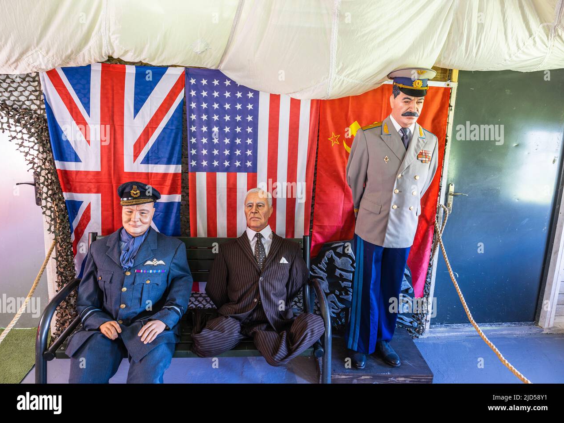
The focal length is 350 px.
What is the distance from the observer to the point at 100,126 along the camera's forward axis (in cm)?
326

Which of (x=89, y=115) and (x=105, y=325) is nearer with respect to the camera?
(x=105, y=325)

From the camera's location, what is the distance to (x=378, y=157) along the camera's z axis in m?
2.97

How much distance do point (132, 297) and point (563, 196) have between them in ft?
15.1

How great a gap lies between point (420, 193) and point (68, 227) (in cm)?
329

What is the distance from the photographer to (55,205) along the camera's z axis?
10.8 ft

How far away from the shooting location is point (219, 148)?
342 cm

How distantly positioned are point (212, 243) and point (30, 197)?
190cm

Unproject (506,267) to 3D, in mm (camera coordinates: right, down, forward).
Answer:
(2594, 646, 4092)

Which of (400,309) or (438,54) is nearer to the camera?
(438,54)

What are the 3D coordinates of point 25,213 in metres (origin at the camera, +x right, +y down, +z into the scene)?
(-2.56, 0.02, 3.54)

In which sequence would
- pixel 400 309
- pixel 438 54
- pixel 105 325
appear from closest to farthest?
pixel 105 325, pixel 438 54, pixel 400 309

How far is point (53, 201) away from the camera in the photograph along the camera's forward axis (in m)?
3.29

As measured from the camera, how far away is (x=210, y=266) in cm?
332

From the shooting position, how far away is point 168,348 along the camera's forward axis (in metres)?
2.60

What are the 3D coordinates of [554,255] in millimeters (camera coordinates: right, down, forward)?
(3131, 512, 4080)

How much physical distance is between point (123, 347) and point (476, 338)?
3650 mm

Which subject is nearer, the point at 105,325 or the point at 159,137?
the point at 105,325

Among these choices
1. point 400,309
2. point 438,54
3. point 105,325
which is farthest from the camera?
point 400,309

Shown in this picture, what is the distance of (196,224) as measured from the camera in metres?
3.51

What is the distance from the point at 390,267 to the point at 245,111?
1.97 m

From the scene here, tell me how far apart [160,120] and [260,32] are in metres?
1.23
